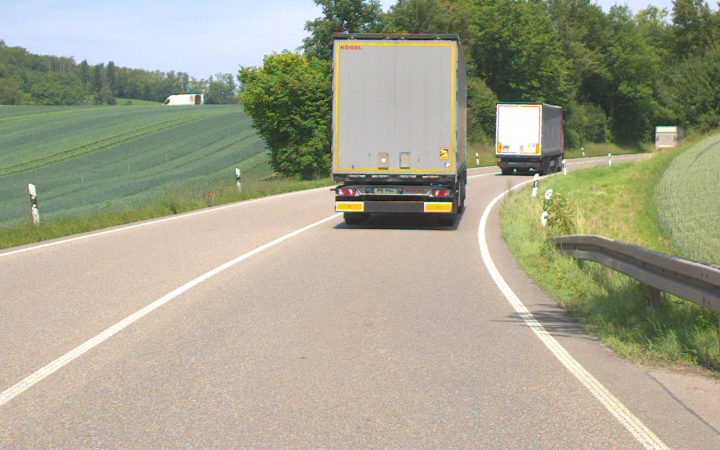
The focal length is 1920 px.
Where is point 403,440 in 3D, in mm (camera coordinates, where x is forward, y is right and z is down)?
(10406, 235, 1155)

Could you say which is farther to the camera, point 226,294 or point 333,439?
point 226,294

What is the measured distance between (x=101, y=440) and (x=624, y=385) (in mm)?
4143

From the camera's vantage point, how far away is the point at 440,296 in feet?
68.0

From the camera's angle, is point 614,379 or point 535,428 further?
point 614,379

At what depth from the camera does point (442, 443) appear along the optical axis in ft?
33.3

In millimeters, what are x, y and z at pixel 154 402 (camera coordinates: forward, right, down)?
(11869, -1268, 1086)

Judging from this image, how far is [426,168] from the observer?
38002 mm

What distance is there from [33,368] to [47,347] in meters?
1.52

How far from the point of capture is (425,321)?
17.8 m

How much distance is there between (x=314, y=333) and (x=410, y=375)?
3057mm

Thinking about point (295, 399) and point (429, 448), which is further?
point (295, 399)

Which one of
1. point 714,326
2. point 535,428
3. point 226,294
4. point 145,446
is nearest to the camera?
point 145,446

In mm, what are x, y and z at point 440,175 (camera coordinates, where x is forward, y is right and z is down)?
(37951, 1581, -977)

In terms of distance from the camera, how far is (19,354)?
14530 millimetres

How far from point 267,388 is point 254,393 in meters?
0.36

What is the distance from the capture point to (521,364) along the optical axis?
14.3 meters

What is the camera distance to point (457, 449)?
393 inches

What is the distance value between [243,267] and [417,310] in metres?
7.22

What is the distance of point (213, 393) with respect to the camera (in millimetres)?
12227

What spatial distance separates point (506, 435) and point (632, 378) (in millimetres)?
2881

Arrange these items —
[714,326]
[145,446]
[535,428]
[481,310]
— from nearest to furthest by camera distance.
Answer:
[145,446] < [535,428] < [714,326] < [481,310]

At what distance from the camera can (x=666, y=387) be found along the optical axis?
42.2ft
